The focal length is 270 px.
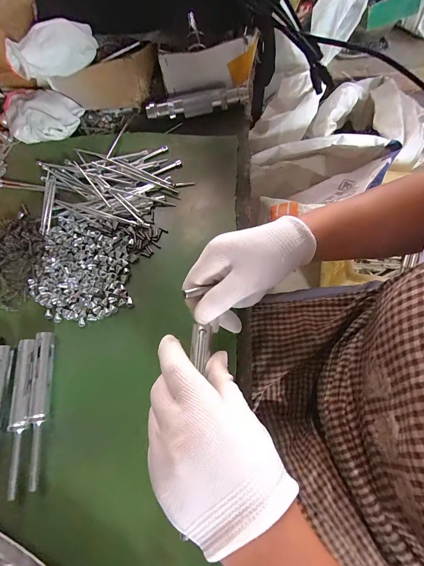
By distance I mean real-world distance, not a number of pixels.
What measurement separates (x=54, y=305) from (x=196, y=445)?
0.793 feet

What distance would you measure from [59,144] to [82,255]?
0.17m

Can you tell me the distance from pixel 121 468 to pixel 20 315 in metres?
0.20

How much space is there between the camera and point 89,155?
0.38 metres

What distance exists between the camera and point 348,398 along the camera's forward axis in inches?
12.79

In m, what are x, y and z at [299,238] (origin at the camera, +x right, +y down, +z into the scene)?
(0.074, -0.038, 0.232)

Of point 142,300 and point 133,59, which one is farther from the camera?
point 133,59

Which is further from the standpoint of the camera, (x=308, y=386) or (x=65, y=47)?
(x=308, y=386)

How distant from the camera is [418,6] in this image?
80.0cm

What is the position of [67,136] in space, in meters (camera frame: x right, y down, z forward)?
(-0.198, -0.201, 0.376)

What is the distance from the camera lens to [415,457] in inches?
7.54

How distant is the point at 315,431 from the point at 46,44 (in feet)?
1.94

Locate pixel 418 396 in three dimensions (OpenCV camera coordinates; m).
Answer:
(0.146, 0.080, 0.194)

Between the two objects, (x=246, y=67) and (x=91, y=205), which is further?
(x=246, y=67)

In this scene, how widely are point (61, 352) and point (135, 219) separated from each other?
17.3 centimetres

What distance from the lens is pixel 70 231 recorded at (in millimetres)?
342

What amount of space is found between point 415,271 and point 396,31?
1139 millimetres

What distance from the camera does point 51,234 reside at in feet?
1.12

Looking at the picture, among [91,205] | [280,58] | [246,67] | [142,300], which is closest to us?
[142,300]

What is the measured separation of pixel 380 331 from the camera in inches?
9.87

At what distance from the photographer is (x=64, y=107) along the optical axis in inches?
14.41

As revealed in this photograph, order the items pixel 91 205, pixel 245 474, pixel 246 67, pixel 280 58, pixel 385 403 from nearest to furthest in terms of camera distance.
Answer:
pixel 245 474 < pixel 385 403 < pixel 91 205 < pixel 246 67 < pixel 280 58

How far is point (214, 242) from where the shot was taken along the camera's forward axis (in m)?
0.24
